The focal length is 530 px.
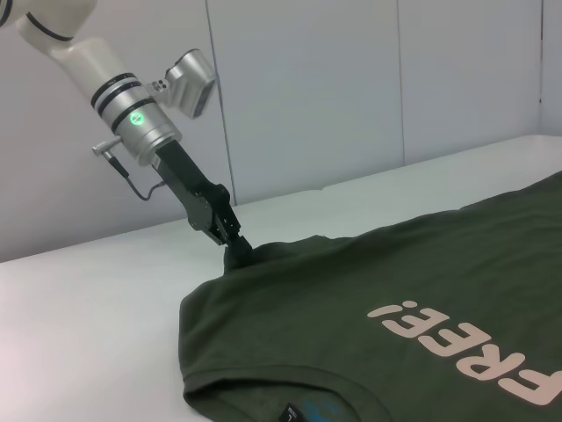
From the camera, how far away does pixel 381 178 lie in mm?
1013

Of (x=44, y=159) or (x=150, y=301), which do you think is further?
(x=44, y=159)

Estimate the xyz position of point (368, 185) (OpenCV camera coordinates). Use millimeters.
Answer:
(151, -50, 979)

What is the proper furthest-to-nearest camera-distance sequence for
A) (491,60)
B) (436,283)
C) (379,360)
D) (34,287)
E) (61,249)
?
(491,60) > (61,249) > (34,287) > (436,283) > (379,360)

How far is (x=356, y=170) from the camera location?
1.081 metres

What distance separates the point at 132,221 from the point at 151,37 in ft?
0.993

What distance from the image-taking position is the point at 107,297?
614 millimetres

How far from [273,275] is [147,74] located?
1.531 feet

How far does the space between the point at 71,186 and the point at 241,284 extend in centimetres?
43.5

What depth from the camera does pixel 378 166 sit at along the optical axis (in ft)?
3.624

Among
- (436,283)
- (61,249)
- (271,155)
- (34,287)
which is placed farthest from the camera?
(271,155)

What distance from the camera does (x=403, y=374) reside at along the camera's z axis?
0.390 meters

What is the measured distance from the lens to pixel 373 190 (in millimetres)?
940

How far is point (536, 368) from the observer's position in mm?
378

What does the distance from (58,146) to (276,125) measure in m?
0.373

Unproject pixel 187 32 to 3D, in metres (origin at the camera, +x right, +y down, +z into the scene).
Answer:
(-0.162, -0.295, 0.882)

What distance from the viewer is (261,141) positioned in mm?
978

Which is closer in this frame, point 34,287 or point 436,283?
point 436,283

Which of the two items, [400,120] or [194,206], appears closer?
[194,206]

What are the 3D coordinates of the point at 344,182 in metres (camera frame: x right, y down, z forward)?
(0.113, -0.057, 1.023)

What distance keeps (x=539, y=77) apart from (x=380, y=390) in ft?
3.647

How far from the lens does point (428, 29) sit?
109.0cm

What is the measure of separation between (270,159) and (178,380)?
606 millimetres
